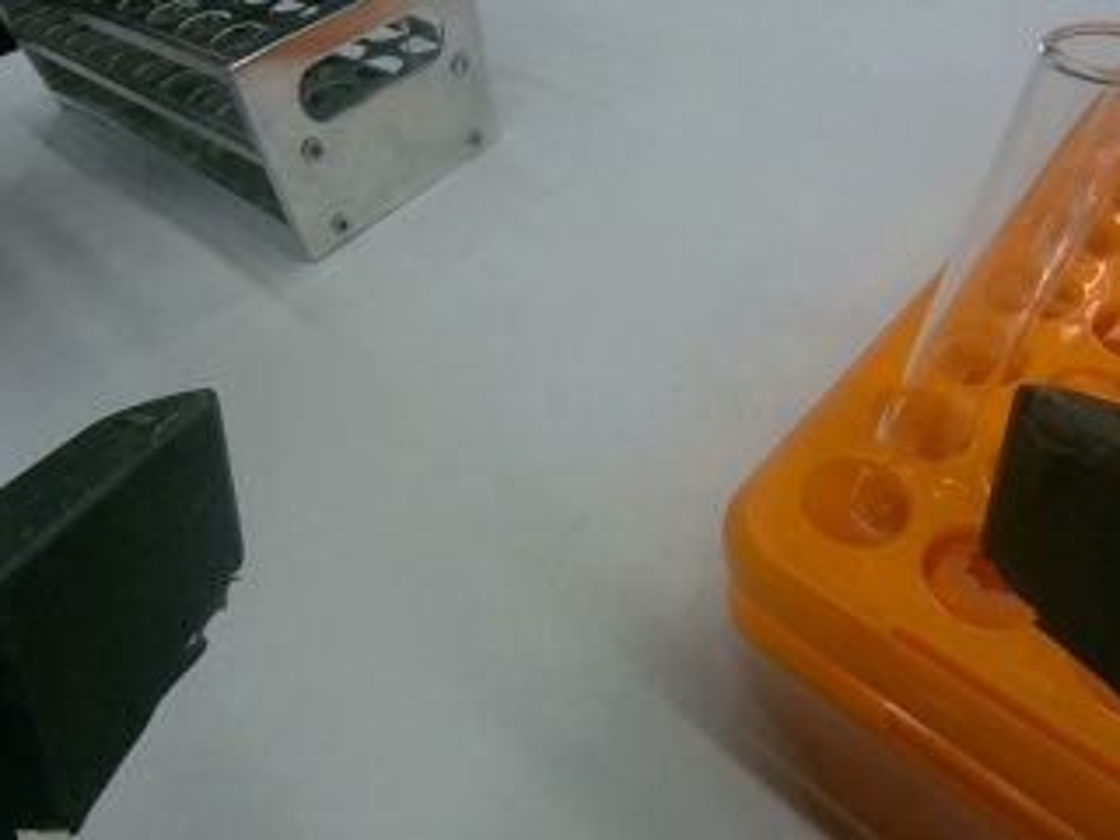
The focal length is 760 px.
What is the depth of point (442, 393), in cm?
23.1
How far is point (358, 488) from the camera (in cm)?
21.1
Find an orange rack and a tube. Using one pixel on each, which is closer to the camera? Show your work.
Orange rack: pixel (873, 603), depth ≈ 11.9 cm
Tube: pixel (1104, 71), depth ≈ 8.8 cm
Comparison: 8.8 < 11.9
Closer to the camera: tube
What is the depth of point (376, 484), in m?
0.21
